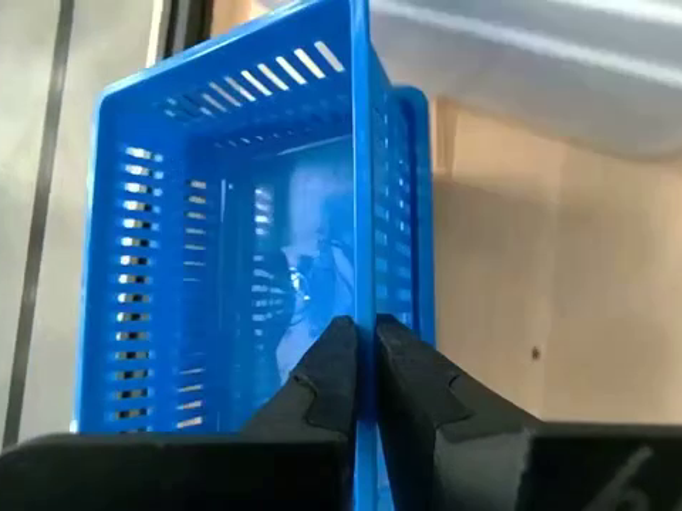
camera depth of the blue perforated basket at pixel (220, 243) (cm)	20.1
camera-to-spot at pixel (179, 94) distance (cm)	17.2
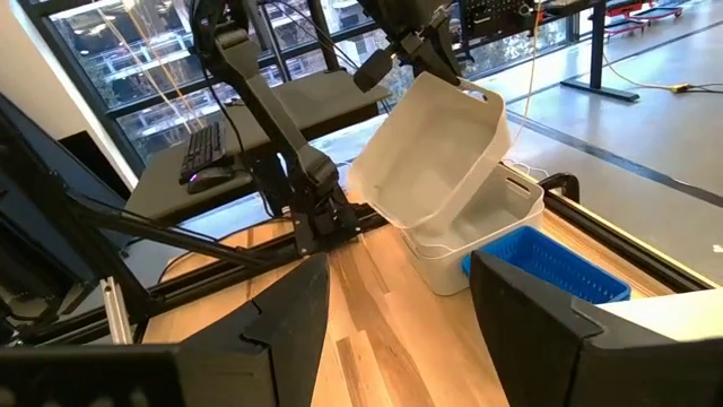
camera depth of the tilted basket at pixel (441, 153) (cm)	55.0
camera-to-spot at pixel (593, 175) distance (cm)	213.5
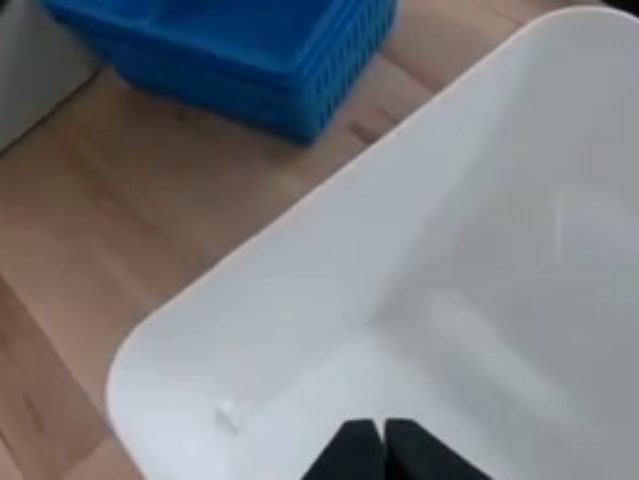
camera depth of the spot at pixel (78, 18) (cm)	40.8
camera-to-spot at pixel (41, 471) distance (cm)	34.7
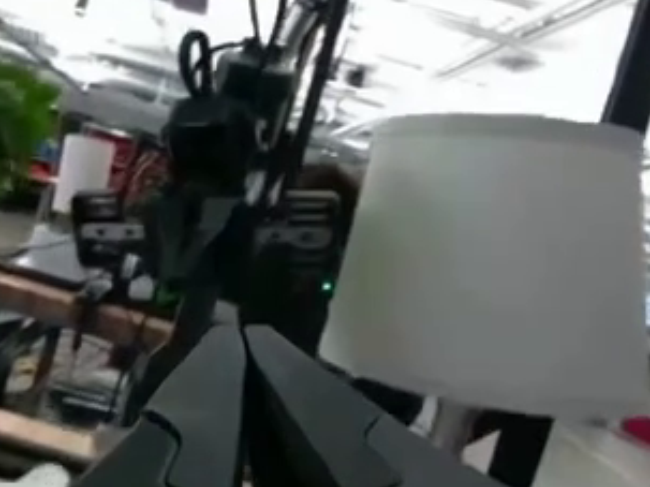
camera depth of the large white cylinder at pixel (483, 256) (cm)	51.9
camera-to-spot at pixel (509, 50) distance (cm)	529.7
